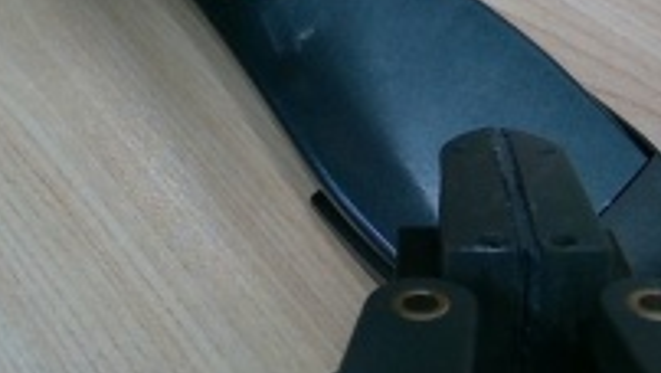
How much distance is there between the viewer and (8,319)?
13.8 cm

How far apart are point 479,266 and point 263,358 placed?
0.061 metres

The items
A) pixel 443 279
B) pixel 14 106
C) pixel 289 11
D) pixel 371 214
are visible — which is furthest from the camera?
pixel 14 106

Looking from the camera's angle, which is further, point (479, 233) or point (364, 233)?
point (364, 233)

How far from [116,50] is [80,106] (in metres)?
0.015

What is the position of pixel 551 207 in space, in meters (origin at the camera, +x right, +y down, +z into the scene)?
(0.025, 0.002, 0.079)

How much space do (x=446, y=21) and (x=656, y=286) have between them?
0.243 ft

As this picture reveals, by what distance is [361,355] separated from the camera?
64 millimetres

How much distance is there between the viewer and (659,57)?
0.135 meters

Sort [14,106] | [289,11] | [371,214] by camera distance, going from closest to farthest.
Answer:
[371,214], [289,11], [14,106]

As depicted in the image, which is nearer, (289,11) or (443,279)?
(443,279)

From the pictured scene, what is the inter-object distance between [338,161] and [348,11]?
3.2cm

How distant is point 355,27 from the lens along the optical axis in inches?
5.22

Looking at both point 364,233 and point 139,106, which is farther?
point 139,106

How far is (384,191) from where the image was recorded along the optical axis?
0.117m

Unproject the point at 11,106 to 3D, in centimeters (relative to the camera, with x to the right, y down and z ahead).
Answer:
(-6.5, -1.7, 15.8)

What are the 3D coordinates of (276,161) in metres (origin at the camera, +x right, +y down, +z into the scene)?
(-0.010, -0.005, 0.141)

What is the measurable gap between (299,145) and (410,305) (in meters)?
0.059

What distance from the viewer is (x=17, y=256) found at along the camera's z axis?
0.468 feet

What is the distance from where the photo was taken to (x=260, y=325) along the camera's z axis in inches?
5.02

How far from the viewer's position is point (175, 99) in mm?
151

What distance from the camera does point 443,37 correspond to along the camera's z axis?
0.128 meters

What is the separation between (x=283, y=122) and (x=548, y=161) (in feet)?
0.181
